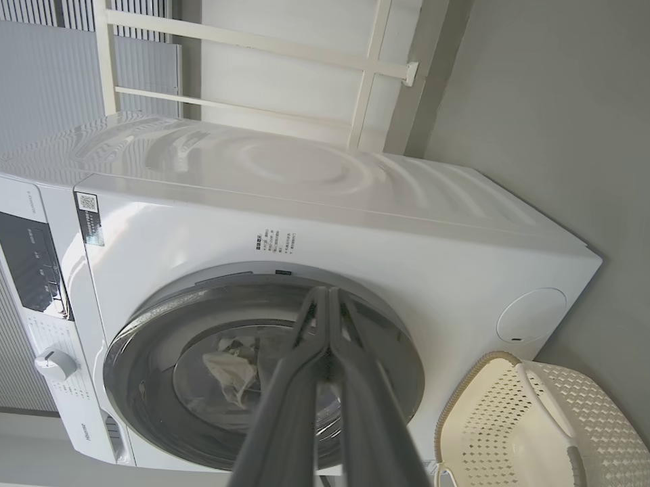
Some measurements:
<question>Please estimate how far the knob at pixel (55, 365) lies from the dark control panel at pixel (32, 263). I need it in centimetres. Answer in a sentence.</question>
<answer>A string stretched from the knob at pixel (55, 365) to the dark control panel at pixel (32, 263) would measure 16.9 cm.</answer>
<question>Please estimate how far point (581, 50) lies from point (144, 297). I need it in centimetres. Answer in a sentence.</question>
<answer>A string stretched from point (581, 50) to point (144, 297) would measure 74.9 cm.</answer>
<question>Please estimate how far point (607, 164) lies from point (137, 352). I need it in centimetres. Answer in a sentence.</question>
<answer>A string stretched from point (607, 164) to point (137, 352) would measure 69.5 cm.</answer>
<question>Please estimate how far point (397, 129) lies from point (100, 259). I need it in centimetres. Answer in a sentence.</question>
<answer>A string stretched from point (397, 129) to point (100, 259) would measure 97.6 cm.</answer>
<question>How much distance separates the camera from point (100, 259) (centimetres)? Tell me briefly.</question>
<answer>Point (100, 259) has a depth from the camera of 36.8 cm.</answer>
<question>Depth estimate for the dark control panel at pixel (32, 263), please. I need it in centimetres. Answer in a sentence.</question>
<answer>Looking through the camera, the dark control panel at pixel (32, 263) is about 37.6 cm away.</answer>
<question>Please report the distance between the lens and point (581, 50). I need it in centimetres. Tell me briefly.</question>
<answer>From the lens, point (581, 50) is about 52.3 cm away.</answer>
